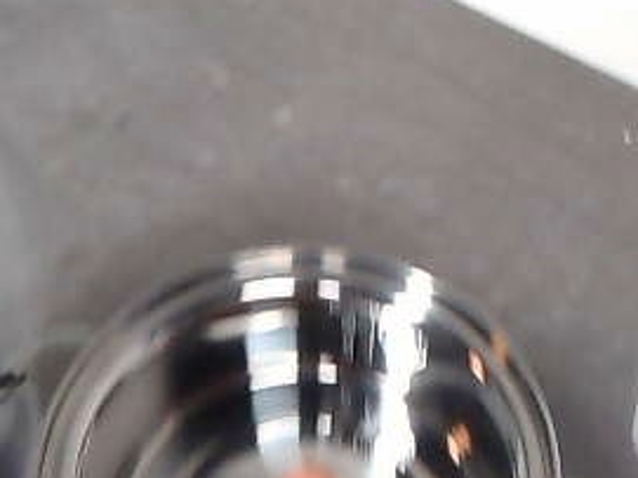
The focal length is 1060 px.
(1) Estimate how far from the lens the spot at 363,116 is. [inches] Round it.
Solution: roughly 31 inches
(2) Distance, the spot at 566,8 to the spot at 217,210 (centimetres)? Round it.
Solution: roughly 32 centimetres
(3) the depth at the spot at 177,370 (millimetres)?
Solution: roughly 537 millimetres
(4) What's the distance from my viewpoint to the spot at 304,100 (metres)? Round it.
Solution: roughly 0.80 metres
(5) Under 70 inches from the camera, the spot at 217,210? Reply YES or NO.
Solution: YES
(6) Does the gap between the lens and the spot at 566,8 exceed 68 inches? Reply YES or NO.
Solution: NO
